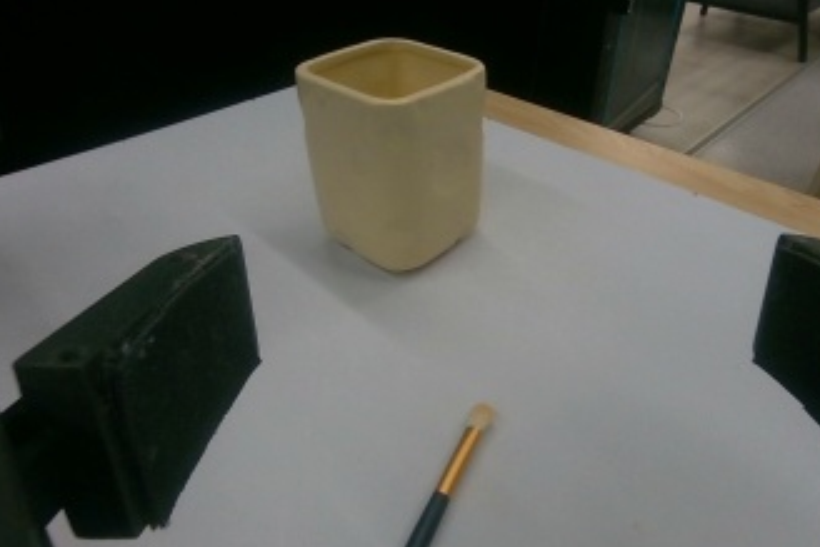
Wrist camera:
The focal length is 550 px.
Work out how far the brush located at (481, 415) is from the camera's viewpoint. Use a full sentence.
In this image, the depth of the brush located at (481, 415) is roughly 246 mm.
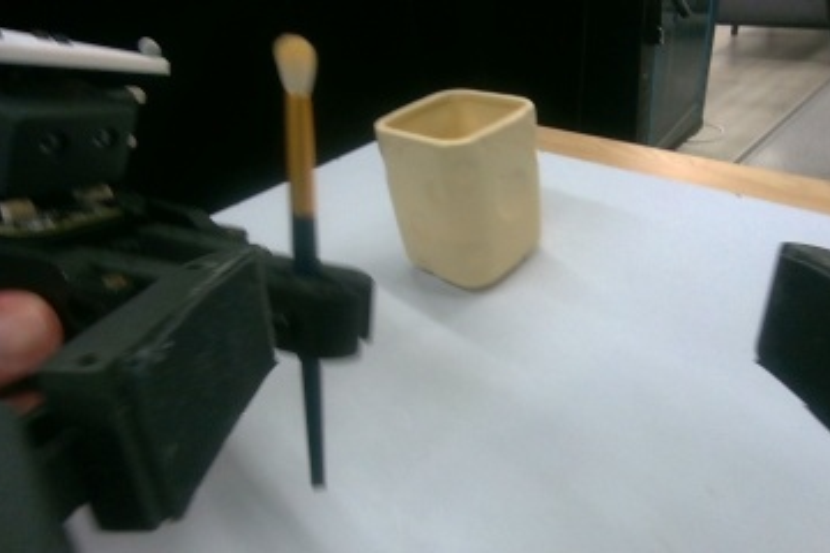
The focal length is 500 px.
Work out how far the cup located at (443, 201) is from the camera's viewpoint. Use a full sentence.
In this image, the depth of the cup located at (443, 201) is roughly 304 mm.
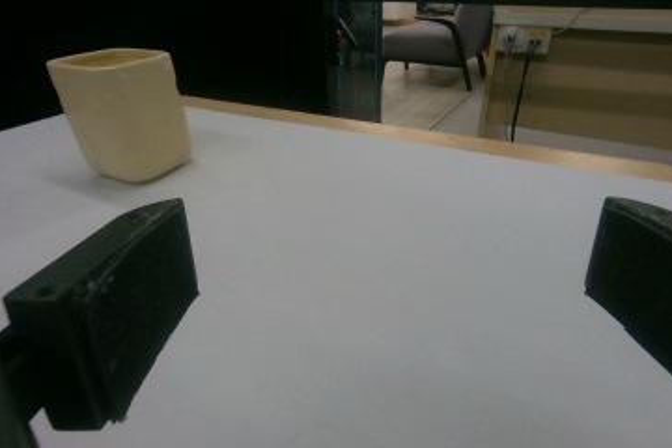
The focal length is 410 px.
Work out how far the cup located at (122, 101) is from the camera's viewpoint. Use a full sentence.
In this image, the depth of the cup located at (122, 101) is roughly 352 mm.
